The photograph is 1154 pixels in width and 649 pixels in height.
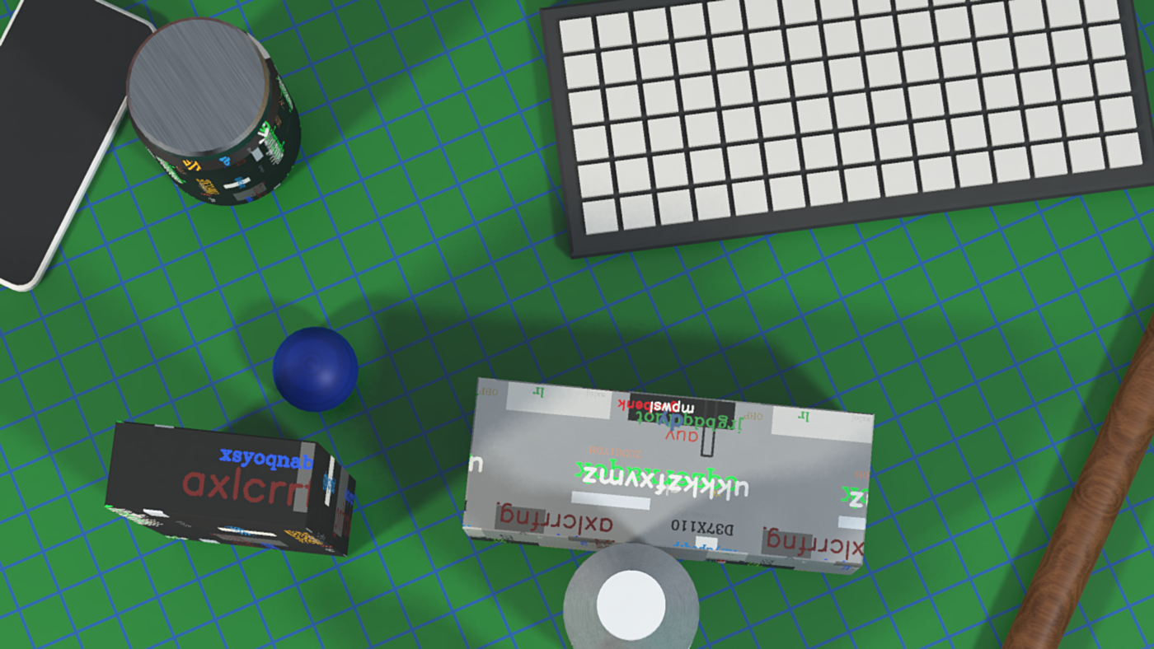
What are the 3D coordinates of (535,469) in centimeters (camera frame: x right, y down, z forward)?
(-2.0, 6.9, 136.4)

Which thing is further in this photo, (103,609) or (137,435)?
(103,609)

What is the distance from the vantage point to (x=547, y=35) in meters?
1.458

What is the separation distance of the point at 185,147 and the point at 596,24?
23.3 cm

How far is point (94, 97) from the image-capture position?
1463mm

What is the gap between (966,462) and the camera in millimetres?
1435

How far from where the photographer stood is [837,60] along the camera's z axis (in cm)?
145.0

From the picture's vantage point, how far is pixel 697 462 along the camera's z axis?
1.363 meters

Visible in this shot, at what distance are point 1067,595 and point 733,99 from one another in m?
0.299

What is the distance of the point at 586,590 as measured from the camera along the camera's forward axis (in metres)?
1.289

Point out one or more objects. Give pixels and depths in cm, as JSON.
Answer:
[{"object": "bottle", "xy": [630, 600], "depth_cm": 125.2}, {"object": "keyboard", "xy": [834, 112], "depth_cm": 144.9}]

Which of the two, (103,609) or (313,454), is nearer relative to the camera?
(313,454)

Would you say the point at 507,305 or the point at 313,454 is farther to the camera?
the point at 507,305

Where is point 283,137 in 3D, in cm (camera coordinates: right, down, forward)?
(-14.5, -9.2, 140.6)

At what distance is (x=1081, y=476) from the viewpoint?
1417mm

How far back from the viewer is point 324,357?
4.617 feet

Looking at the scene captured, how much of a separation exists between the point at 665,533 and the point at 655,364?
4.63 inches

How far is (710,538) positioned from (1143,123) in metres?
0.314
